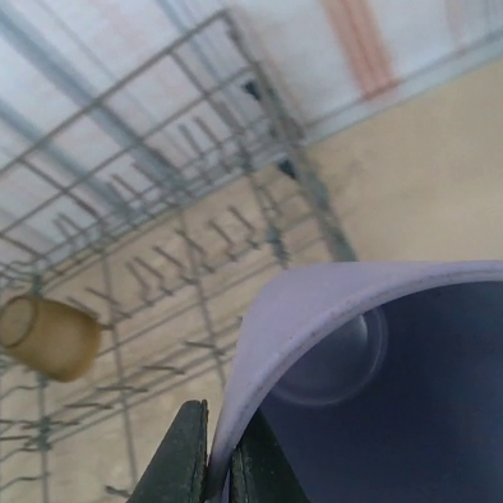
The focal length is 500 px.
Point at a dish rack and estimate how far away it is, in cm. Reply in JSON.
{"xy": [28, 458], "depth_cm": 56.3}
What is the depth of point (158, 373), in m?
0.521
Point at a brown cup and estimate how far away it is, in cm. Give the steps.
Position in the image: (45, 333)
Edges: (32, 368), (61, 303)
Size in the image = sqrt((61 - 32)^2 + (368 - 303)^2) = 71 px
Physical size: about 6.6 cm
Distance from the camera = focal length * physical size / size in the image = 500 * 6.6 / 71 = 46.5 cm
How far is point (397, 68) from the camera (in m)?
0.529
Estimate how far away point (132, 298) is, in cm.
58.8
